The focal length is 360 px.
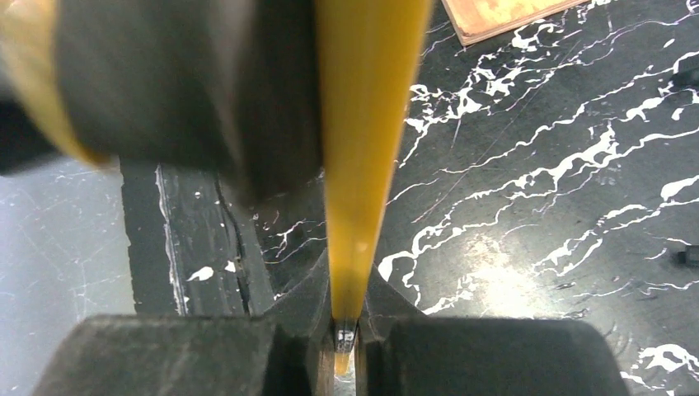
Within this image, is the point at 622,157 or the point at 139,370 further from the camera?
the point at 622,157

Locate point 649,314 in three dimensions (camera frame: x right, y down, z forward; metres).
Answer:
(0.216, 0.081, 0.254)

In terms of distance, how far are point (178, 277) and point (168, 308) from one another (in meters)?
0.03

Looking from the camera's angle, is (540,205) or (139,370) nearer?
(139,370)

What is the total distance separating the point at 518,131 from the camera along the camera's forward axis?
1.048 feet

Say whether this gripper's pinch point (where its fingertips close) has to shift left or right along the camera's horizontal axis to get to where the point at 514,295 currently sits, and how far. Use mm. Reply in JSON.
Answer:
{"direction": "right", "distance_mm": 132}

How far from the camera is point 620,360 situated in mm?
251

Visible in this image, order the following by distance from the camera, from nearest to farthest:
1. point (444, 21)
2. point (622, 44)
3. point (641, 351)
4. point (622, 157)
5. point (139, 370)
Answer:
1. point (139, 370)
2. point (641, 351)
3. point (622, 157)
4. point (622, 44)
5. point (444, 21)

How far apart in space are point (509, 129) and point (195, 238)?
1.087 feet

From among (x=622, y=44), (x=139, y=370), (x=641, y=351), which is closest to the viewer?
(x=139, y=370)

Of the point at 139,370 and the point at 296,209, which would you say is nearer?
the point at 139,370

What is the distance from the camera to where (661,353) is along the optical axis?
0.807 ft

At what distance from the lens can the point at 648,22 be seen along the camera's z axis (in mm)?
317

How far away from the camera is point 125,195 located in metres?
0.42

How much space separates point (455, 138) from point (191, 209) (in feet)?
0.94

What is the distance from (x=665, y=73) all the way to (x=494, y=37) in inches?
5.73

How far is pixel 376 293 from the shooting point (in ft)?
0.30

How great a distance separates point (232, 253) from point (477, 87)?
293 mm

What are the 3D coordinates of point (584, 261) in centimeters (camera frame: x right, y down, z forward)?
(18.2, 4.7, 27.5)

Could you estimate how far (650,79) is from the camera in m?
0.30

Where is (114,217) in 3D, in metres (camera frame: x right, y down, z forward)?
(-0.278, 0.018, 0.417)

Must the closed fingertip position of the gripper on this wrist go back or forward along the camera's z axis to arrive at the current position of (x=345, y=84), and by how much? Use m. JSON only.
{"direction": "back", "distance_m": 0.104}

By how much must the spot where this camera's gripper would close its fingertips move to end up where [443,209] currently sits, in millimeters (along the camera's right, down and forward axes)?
(85, -12, 167)

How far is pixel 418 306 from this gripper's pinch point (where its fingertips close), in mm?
174

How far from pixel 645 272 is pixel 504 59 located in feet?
0.72

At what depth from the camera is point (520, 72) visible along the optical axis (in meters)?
0.34

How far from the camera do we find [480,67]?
0.35 m
